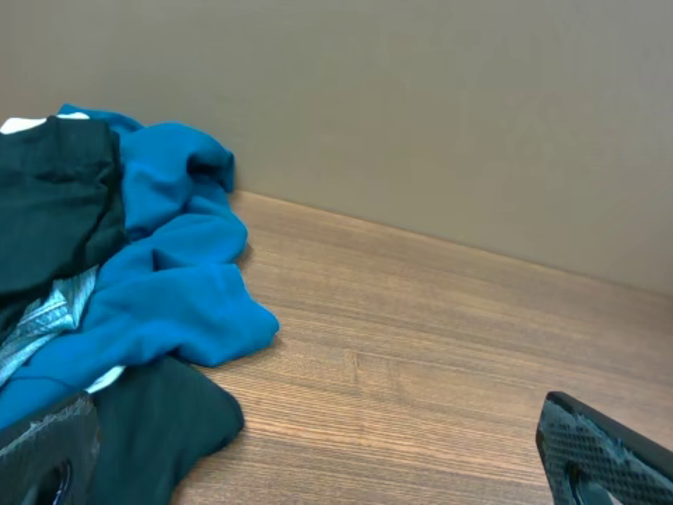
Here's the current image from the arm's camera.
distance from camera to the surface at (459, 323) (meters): 0.481
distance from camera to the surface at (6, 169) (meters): 0.385
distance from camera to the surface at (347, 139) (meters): 0.577
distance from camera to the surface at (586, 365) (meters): 0.482
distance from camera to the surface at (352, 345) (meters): 0.397
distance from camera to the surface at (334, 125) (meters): 0.567
